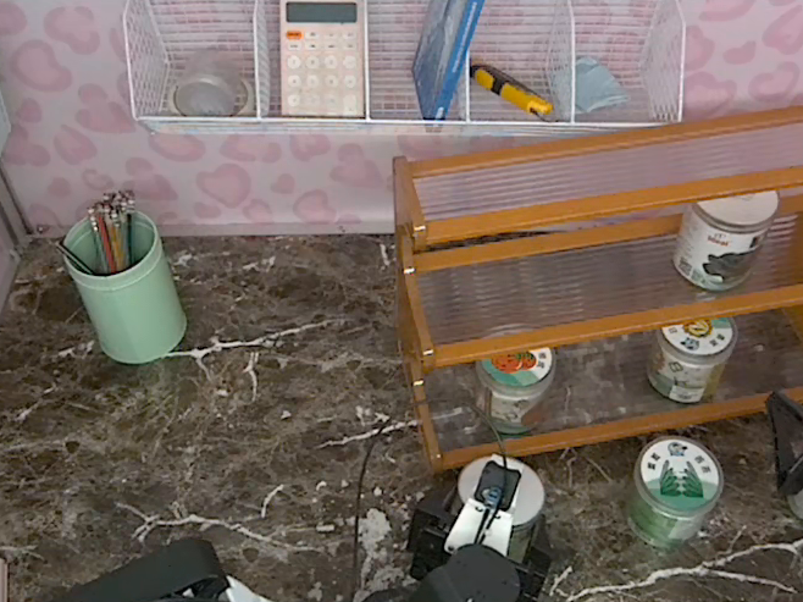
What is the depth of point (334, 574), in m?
0.93
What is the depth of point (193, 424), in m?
1.04
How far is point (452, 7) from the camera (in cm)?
88.4
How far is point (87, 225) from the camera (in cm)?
101.3
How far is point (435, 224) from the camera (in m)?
0.82
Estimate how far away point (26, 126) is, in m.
1.15
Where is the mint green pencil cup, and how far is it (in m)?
(134, 314), 1.035 m
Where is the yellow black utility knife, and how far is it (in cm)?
(504, 88), 97.0 cm
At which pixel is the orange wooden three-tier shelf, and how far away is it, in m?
(632, 280), 1.124 m
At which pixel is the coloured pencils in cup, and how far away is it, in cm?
(111, 217), 100.2 cm
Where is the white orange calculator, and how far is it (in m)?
(322, 33), 0.959 m
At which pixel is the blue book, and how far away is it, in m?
(448, 31), 0.897 m
